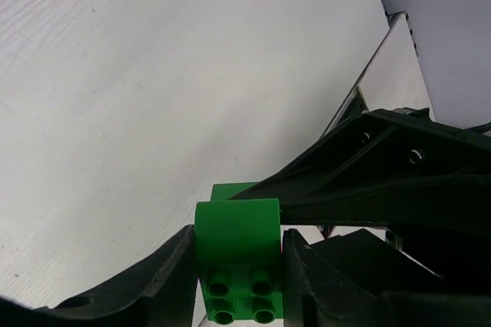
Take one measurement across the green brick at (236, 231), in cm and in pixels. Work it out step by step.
Physical size ≈ 6.0 cm
Endpoints: (235, 184), (240, 318)
Size in pixels = sqrt((240 - 235)^2 + (318 - 184)^2) = 134 px
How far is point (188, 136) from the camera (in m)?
0.357
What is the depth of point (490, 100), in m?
0.661
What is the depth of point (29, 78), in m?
0.259
